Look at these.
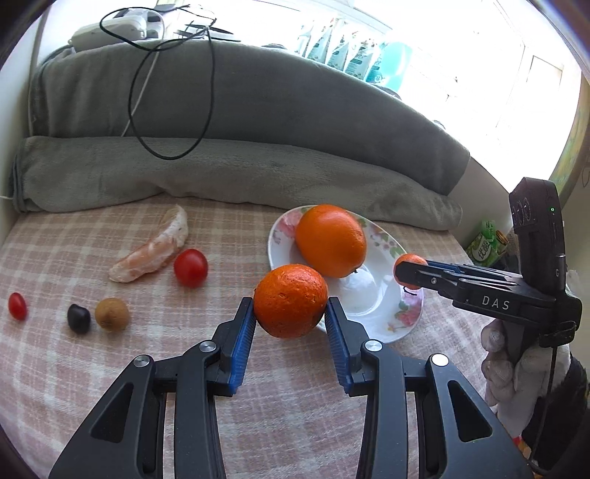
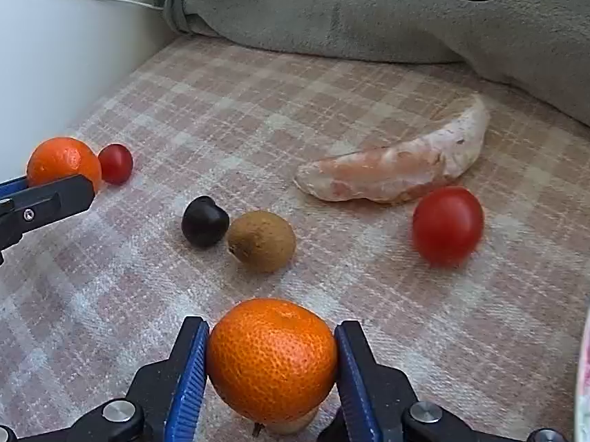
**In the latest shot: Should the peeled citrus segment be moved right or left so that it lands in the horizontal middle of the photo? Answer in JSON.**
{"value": "left"}

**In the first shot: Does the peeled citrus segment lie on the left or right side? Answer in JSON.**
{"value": "left"}

